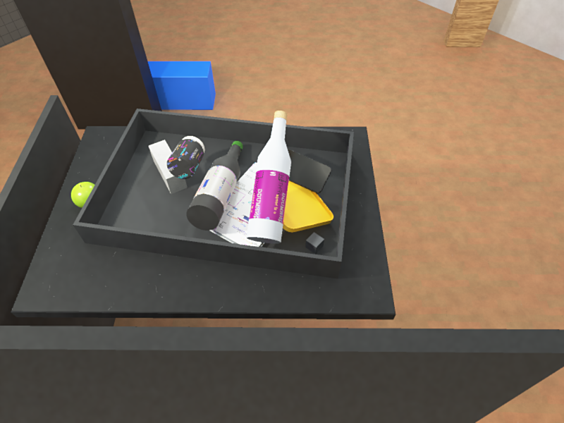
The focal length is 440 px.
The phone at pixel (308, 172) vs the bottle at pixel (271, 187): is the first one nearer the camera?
no
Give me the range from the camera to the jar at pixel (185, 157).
102.8 cm
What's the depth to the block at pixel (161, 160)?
111.7 cm
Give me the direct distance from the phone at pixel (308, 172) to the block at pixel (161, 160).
37.6 cm
